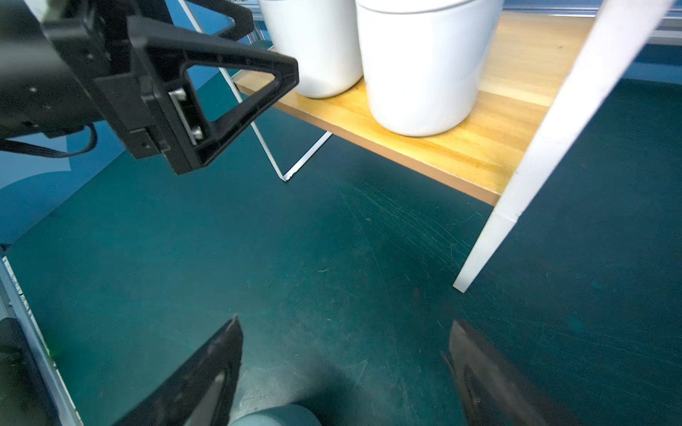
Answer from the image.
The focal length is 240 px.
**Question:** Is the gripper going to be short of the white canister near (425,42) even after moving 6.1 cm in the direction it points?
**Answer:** yep

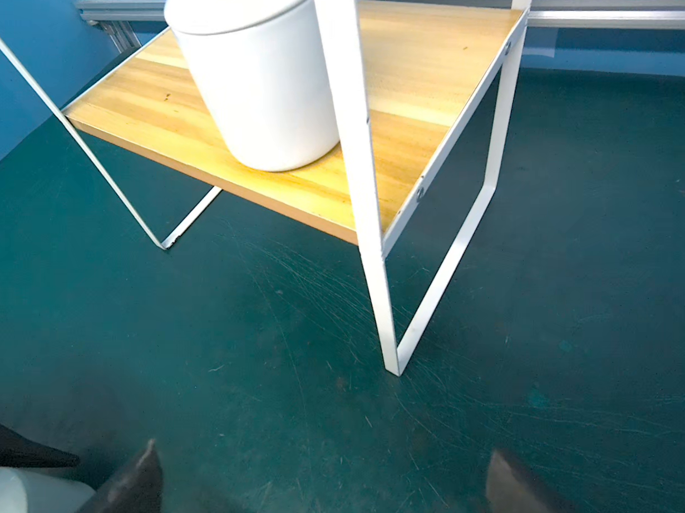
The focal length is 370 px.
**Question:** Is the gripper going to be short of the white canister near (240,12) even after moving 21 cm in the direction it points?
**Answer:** nope

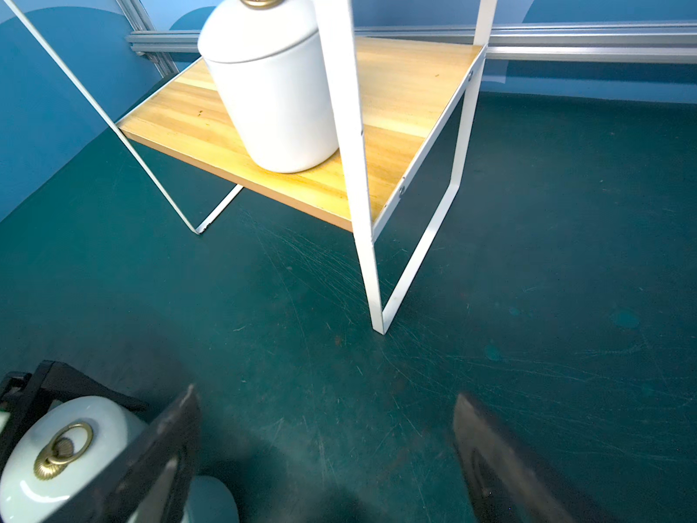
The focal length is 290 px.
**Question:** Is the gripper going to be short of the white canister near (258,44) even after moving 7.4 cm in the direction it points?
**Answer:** yep

